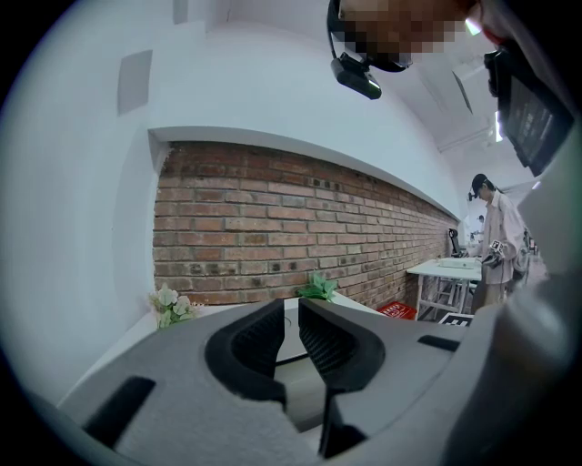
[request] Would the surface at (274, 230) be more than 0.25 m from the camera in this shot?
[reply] Yes
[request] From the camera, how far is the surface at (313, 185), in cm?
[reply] 67 cm
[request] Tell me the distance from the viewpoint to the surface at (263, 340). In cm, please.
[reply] 7 cm
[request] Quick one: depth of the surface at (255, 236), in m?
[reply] 0.55 m
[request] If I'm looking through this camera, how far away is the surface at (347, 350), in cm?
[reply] 5 cm
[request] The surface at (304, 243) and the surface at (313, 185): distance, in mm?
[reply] 300 mm
